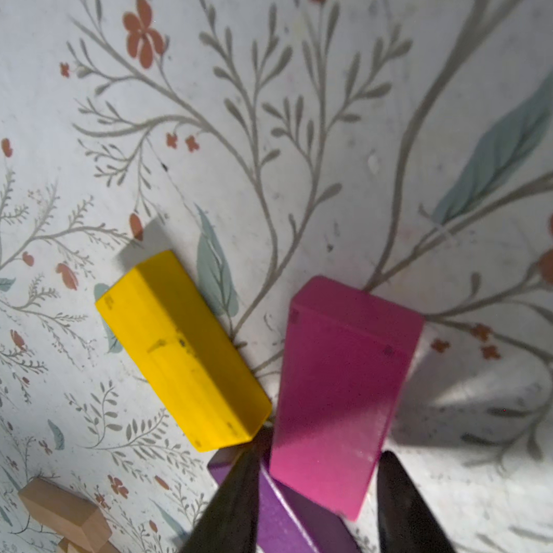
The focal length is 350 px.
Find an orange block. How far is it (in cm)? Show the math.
Position in the image: (56, 508)
Endpoints: (54, 531), (75, 495)
Apparent size = √((75 − 54)² + (531 − 495)²) = 42 px
Physical size ≈ 2.7 cm
Depth = focal length × physical size ÷ apparent size = 350 × 2.7 ÷ 42 = 22.5 cm
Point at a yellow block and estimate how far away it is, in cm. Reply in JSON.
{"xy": [154, 309], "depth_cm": 10.1}
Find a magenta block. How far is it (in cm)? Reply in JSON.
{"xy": [351, 341], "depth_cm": 7.6}
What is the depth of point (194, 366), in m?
0.10
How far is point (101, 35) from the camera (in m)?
0.09
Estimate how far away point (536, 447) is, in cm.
8.3
